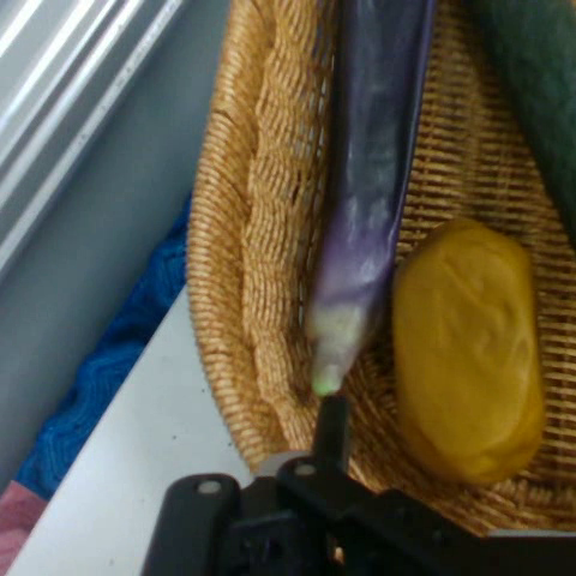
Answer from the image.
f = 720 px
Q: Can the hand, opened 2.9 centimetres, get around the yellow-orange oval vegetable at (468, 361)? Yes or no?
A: no
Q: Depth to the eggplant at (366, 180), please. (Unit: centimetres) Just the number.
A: 27.8
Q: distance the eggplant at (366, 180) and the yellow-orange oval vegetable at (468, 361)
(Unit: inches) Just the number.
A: 3.2
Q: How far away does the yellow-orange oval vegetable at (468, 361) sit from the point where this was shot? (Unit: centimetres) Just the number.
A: 24.4
